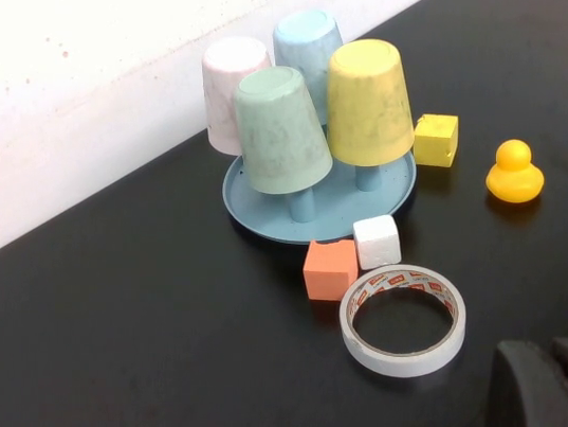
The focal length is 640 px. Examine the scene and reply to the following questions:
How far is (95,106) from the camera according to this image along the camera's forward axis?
2.170 ft

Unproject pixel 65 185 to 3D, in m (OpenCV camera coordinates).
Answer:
(-0.226, -0.028, 0.673)

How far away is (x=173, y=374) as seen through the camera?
19.25 inches

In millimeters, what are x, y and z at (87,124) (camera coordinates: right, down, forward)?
(-200, -90, 663)

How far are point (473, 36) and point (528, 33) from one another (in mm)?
67

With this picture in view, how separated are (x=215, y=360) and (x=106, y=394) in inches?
3.29

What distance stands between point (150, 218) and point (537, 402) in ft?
1.901

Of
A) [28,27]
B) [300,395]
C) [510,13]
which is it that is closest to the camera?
[300,395]

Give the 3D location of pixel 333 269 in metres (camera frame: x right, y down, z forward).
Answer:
(0.039, 0.044, 0.506)

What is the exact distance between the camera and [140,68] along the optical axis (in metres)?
0.679

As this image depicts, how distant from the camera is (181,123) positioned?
0.744 metres

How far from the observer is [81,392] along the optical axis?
0.489 metres

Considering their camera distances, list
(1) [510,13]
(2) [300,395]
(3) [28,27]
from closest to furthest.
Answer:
(2) [300,395], (3) [28,27], (1) [510,13]

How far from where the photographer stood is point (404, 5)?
94.4 centimetres

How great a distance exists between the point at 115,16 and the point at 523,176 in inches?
16.31

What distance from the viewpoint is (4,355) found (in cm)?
53.1

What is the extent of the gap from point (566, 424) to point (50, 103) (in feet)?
2.025

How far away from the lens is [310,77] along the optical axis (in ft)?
1.903

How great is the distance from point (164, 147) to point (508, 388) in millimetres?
668

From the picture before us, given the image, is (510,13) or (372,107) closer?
(372,107)

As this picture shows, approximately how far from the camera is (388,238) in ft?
1.736

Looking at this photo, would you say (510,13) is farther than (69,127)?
Yes
